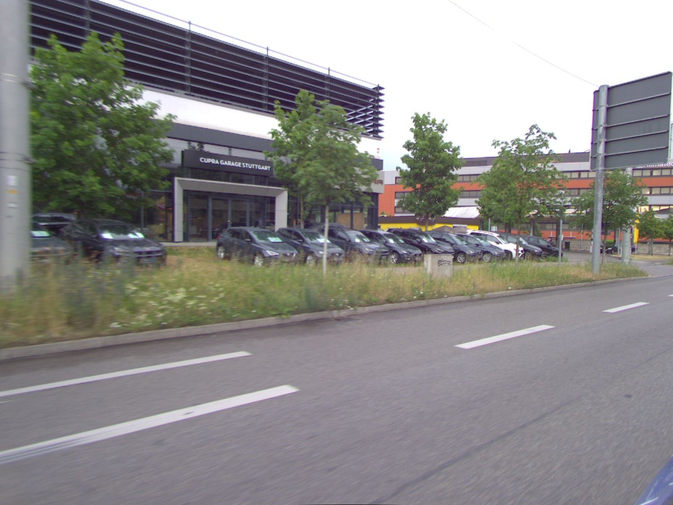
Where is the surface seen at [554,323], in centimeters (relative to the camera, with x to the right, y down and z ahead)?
(439, 139, 828)

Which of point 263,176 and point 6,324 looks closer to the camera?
point 6,324

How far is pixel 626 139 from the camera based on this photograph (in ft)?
61.1

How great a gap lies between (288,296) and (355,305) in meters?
1.60

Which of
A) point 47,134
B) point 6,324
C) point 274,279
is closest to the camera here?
point 6,324

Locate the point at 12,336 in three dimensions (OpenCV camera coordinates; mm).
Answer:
(-4433, 1112, 5910)

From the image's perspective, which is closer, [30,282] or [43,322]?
[43,322]

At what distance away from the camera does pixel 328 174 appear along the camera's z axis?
9.95m

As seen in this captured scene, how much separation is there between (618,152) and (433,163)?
10.3 m

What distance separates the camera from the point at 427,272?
506 inches

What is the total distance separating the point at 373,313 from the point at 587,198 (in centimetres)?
1857

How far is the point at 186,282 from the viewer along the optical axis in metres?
8.54

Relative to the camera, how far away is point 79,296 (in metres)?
6.62

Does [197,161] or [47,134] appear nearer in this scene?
[47,134]

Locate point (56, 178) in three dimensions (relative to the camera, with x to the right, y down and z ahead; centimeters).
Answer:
(-919, -235, 1407)

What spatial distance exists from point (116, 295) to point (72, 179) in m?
9.11

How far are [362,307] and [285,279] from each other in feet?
6.07

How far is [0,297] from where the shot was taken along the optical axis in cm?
655

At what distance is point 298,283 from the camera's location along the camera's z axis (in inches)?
383

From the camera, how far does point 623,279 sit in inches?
761

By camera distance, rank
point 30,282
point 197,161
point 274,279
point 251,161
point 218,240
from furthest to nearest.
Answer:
1. point 251,161
2. point 197,161
3. point 218,240
4. point 274,279
5. point 30,282

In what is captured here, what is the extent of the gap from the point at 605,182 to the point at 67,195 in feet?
72.8

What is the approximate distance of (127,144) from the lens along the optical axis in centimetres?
1505
